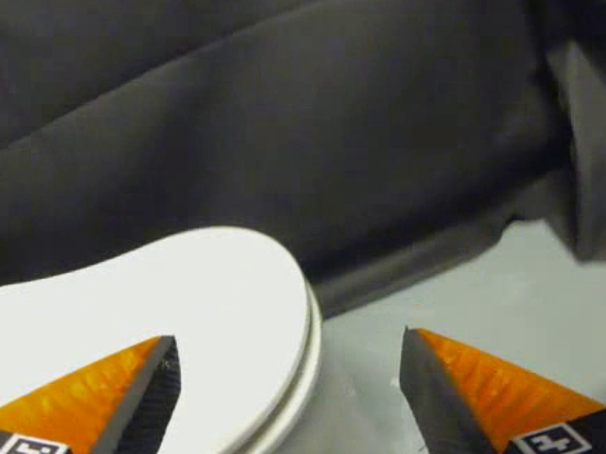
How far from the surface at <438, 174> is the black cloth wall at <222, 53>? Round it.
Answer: Approximately 0.47 metres
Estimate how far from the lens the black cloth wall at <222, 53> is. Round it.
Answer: Approximately 0.65 metres
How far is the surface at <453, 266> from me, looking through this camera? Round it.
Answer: Approximately 0.95 metres
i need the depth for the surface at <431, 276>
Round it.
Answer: Approximately 0.94 metres
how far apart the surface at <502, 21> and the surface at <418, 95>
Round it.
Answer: Approximately 0.24 metres
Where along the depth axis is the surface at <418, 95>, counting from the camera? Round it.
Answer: Approximately 0.75 metres
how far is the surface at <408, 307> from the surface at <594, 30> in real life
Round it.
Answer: Approximately 0.69 metres
